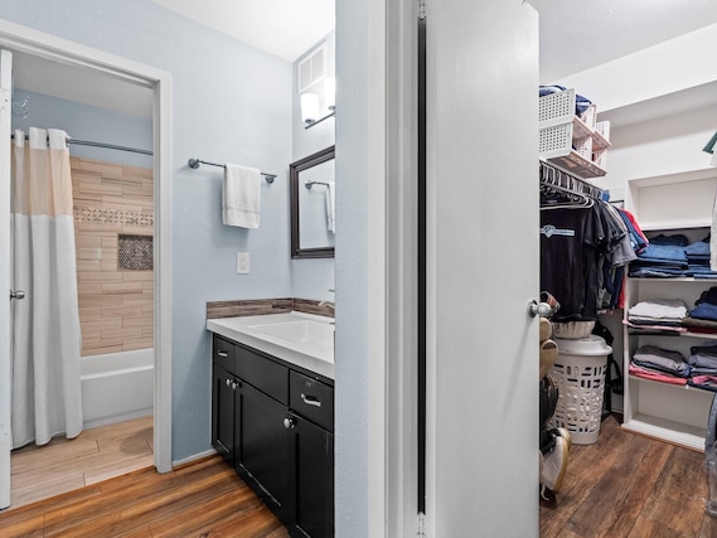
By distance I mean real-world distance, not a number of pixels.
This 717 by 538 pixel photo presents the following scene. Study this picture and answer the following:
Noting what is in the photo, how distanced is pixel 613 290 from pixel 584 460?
108 centimetres

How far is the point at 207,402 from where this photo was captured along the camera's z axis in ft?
6.90

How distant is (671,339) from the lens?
2579 millimetres

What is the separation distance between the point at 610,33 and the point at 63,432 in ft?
13.8

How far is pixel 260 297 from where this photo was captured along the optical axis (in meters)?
2.35

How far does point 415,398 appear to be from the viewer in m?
0.94

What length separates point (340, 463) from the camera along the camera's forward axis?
105 centimetres

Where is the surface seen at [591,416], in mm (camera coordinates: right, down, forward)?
(1434, 906, 2300)

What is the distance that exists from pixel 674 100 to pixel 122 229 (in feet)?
13.5

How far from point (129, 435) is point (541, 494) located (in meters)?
2.44

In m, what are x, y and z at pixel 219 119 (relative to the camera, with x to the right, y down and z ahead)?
(-0.81, -0.88, 2.16)

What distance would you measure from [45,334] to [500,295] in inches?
106

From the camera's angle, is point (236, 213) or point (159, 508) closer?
point (159, 508)

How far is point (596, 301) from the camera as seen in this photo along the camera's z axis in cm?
226

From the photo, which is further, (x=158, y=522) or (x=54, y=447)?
(x=54, y=447)

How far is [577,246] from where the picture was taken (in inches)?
87.6

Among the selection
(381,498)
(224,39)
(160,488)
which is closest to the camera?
(381,498)

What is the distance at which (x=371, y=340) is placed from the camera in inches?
36.0

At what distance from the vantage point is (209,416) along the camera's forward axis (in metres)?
2.11

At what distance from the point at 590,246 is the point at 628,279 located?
0.54 meters

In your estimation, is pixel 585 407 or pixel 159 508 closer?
pixel 159 508

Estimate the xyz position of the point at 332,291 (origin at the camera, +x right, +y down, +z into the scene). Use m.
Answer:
(-0.15, 0.13, 2.13)

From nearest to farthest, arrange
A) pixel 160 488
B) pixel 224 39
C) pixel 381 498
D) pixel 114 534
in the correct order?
pixel 381 498, pixel 114 534, pixel 160 488, pixel 224 39
